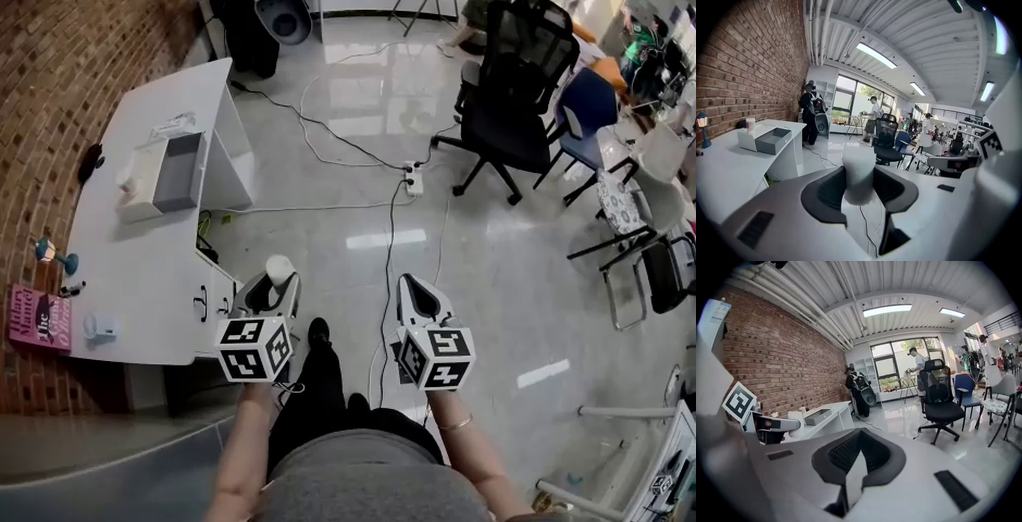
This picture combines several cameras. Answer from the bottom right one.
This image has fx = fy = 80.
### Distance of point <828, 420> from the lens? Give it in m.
0.69 metres.

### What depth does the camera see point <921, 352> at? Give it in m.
2.66 metres.

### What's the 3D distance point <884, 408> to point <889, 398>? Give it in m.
0.67 metres.

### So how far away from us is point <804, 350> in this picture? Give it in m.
1.17 metres.

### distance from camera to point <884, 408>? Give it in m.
2.45 metres.

